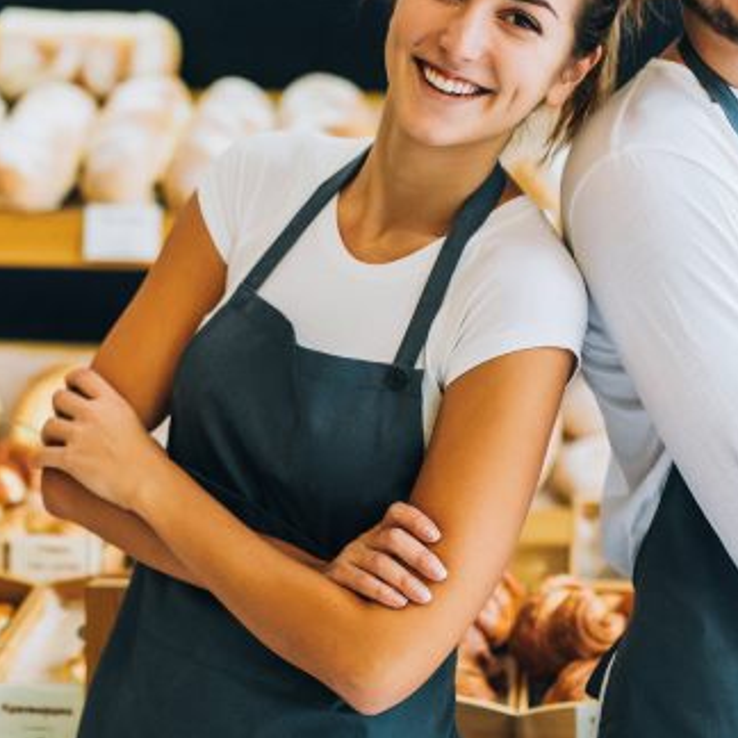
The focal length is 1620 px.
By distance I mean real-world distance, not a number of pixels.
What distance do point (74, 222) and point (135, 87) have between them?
340mm

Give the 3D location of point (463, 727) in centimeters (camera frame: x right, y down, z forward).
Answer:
(11, 40, 184)

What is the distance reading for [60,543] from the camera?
2.21 m

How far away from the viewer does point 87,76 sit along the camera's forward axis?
3.03 meters

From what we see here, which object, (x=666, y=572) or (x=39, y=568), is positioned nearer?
(x=666, y=572)

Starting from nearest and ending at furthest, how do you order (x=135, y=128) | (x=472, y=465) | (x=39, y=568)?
(x=472, y=465), (x=39, y=568), (x=135, y=128)

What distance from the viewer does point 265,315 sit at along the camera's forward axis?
4.96 ft

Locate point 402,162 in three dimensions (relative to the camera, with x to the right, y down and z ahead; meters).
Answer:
(0.03, -0.19, 1.49)

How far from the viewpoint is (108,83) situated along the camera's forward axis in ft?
9.95

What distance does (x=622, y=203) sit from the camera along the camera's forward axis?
138 centimetres

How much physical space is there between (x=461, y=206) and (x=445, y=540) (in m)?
0.34

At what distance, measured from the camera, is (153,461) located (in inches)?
57.2

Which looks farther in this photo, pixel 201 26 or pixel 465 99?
pixel 201 26

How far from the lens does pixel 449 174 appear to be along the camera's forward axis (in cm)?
149

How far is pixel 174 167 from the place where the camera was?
282cm

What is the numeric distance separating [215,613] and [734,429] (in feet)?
1.63

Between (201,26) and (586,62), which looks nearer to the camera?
(586,62)

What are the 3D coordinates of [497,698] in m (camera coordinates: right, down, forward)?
(0.15, 0.39, 1.96)

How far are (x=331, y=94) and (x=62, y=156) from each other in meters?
0.49

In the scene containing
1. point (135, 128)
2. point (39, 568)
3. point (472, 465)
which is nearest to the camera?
point (472, 465)

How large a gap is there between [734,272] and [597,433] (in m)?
1.54

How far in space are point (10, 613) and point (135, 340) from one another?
2.27ft

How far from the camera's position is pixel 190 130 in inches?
113
